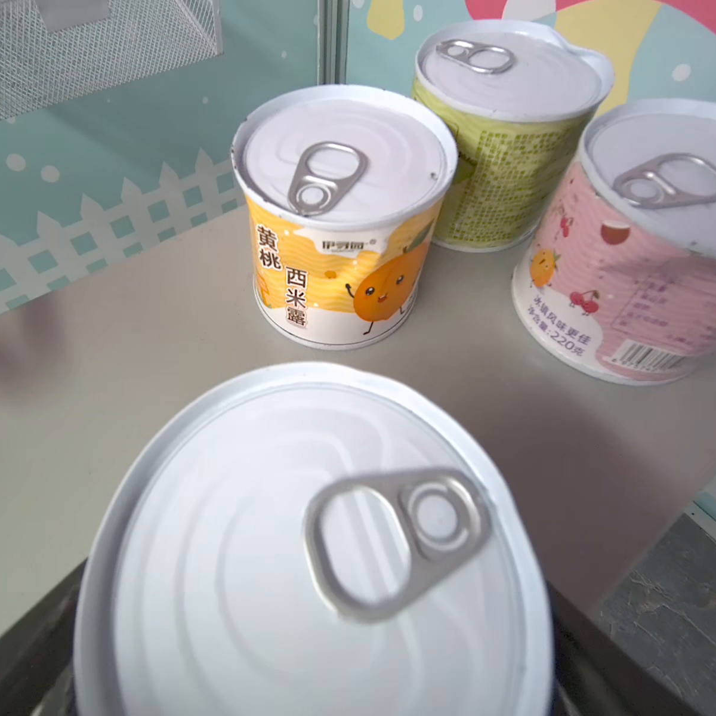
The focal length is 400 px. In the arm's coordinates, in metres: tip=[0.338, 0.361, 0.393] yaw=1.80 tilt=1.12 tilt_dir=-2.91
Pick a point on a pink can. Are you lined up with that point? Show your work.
Pink can: pixel (704, 204)
Spot straight below the gripper: (298, 570)
Gap right in the picture ≈ 0.118 m
Gap up in the picture ≈ 0.081 m
Picture right, in the arm's axes = (cos(yaw), sin(yaw)) = (cos(1.80), sin(1.80)) = (-0.227, 0.974)
Picture up, in the arm's axes = (-sin(yaw), cos(yaw)) = (-0.974, -0.227)
Move = gap right · picture right + gap up · picture up = 0.118 · (-0.227, 0.974) + 0.081 · (-0.974, -0.227) = (-0.106, 0.097) m
Goal = tip + move = (0.338, 0.361) + (-0.106, 0.097) = (0.232, 0.458) m
Distance to move = √((-0.106)² + 0.097²) = 0.144 m
Lined up (within 0.02 m)? 0.144 ≥ 0.02, so no
